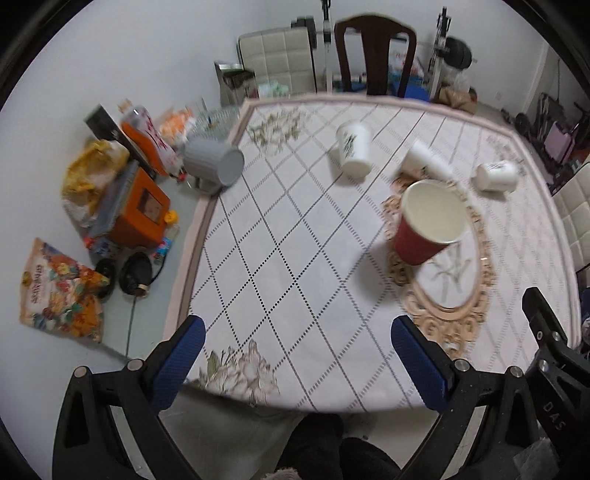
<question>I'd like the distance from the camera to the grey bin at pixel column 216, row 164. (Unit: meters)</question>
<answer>Approximately 0.352 meters</answer>
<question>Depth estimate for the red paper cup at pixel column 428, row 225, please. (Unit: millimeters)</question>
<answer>Approximately 224 millimeters</answer>
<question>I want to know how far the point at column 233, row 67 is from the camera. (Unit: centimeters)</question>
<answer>Approximately 77.2 centimeters</answer>
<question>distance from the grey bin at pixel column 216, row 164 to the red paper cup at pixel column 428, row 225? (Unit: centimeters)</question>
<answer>Approximately 33.5 centimeters</answer>
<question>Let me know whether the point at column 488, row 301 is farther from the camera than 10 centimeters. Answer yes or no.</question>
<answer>Yes</answer>
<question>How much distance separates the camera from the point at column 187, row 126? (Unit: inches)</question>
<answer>Approximately 19.8 inches</answer>
